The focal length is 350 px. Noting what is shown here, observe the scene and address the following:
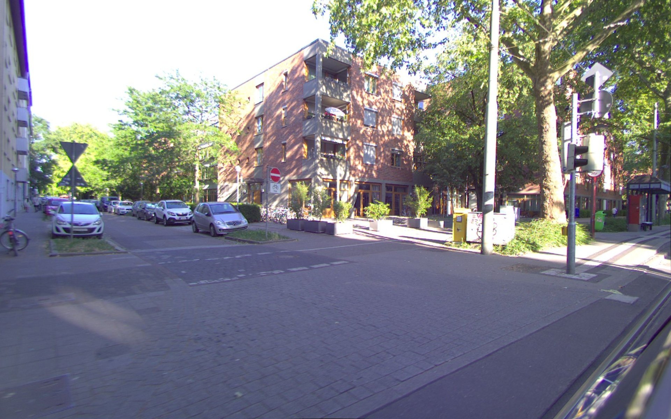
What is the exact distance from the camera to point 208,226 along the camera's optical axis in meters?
16.9

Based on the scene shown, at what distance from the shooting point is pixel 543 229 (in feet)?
40.7

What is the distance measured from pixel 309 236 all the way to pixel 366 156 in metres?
16.4

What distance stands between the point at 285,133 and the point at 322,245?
19.4 metres

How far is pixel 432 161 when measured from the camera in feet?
120

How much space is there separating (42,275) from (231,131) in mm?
33228

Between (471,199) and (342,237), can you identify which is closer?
(342,237)

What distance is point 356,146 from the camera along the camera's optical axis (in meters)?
29.4

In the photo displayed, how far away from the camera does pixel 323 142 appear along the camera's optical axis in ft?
97.2

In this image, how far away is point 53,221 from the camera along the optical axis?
13695mm

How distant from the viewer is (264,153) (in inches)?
1291

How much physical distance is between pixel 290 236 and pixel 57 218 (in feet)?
30.2

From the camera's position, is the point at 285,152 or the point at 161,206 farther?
the point at 285,152

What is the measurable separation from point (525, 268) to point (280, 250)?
22.0 feet

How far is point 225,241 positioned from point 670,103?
131 ft

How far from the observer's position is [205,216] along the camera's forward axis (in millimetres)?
17210

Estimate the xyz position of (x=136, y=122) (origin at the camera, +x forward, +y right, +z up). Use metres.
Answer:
(45.17, -25.27, 10.41)

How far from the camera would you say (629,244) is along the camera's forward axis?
11459 mm

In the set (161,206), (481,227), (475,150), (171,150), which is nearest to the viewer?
(481,227)

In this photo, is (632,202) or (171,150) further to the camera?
(171,150)

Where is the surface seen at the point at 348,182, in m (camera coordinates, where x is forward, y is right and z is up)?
(29.26, 1.44, 1.85)

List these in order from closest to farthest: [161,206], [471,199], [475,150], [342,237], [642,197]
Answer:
[342,237] → [642,197] → [161,206] → [475,150] → [471,199]

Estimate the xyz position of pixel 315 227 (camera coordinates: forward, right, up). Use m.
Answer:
(17.18, -0.77, -1.03)
